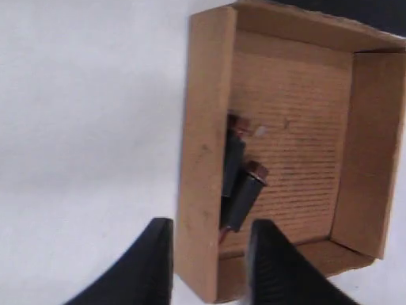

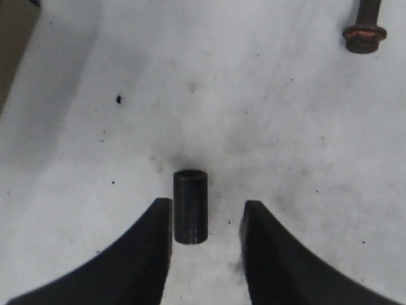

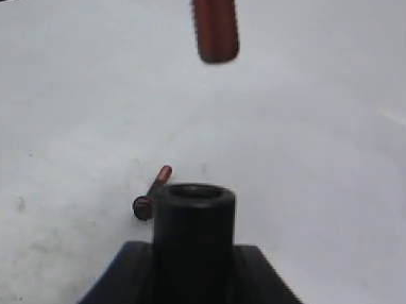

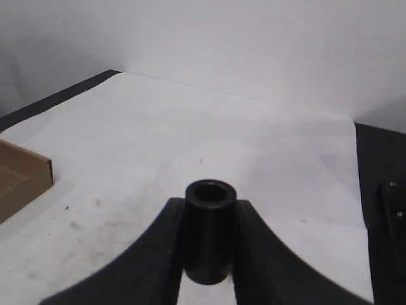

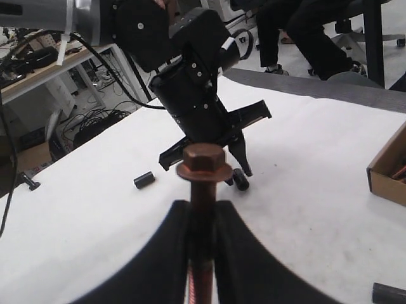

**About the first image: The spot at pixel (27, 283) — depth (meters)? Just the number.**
0.20

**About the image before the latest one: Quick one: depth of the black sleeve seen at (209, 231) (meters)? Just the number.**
0.10

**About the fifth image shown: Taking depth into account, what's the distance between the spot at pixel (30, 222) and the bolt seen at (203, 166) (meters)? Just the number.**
0.57

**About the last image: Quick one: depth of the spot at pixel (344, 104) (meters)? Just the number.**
0.53

